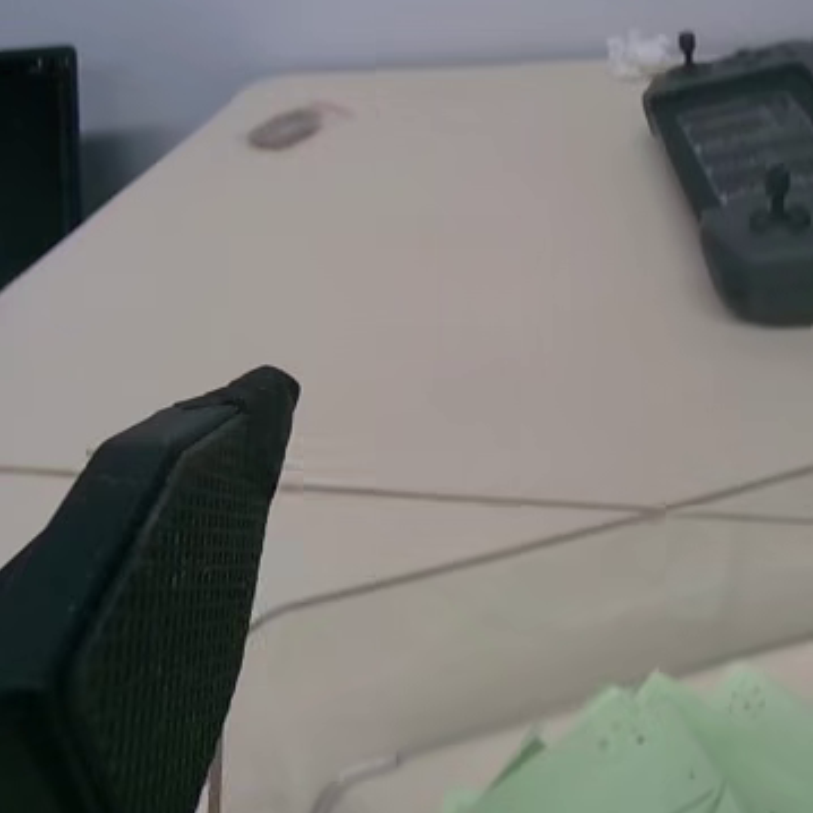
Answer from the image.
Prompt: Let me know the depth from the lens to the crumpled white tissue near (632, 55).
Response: The depth is 54.3 centimeters.

